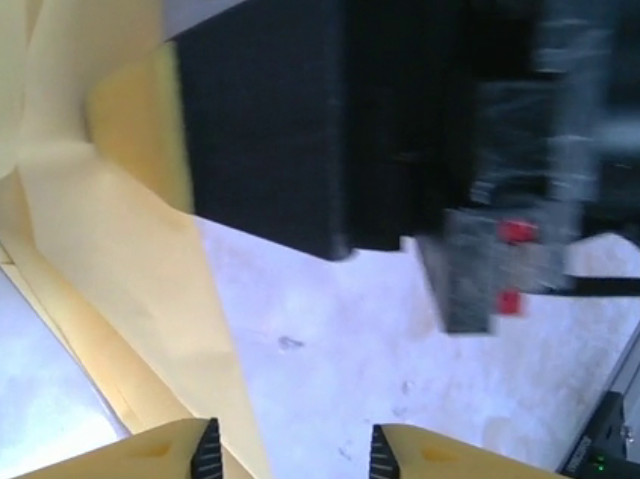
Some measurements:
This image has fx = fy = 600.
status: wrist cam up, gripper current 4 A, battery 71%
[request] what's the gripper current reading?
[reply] 4 A
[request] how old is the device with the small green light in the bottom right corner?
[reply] Can't tell its age from a photo.
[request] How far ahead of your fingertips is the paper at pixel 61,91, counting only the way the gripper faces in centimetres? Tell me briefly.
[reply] The paper at pixel 61,91: 7.3cm.
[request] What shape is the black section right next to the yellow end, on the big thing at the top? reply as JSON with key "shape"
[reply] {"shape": "tapered, roughly a trapezoid"}
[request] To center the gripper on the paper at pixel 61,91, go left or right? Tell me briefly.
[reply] For the paper at pixel 61,91, it's left.
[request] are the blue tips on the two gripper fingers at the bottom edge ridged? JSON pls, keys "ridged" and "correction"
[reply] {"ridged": true, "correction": "the fingertips are black, not blue"}
